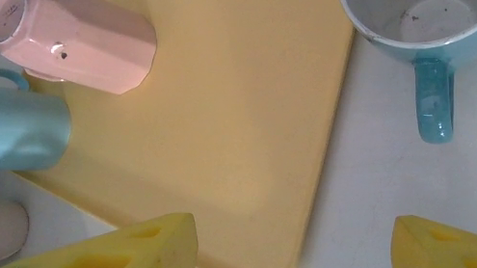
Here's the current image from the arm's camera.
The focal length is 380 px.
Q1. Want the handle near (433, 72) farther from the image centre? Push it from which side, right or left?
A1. Left

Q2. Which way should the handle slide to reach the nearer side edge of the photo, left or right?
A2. Right

